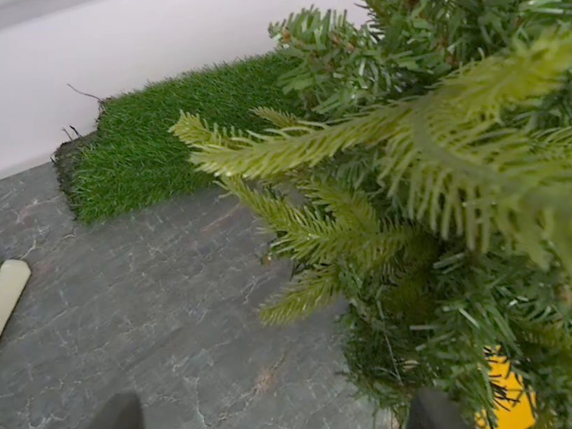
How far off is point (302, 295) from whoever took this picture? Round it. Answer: 26 cm
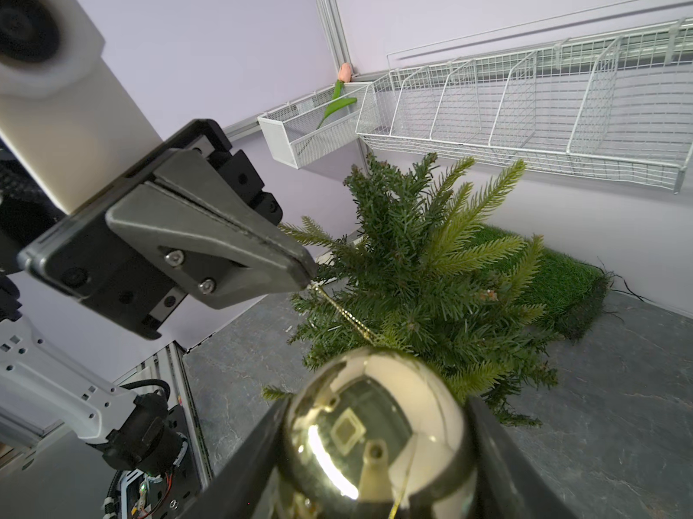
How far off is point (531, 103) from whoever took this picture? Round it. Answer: 46 cm
